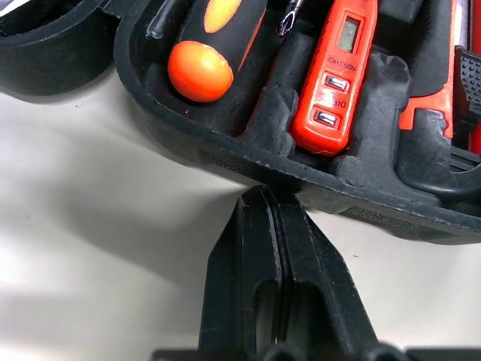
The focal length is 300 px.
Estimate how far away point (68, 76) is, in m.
0.096
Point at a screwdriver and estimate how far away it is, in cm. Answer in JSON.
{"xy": [219, 29], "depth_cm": 9.3}
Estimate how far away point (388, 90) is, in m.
0.094
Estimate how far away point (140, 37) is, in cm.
8.8
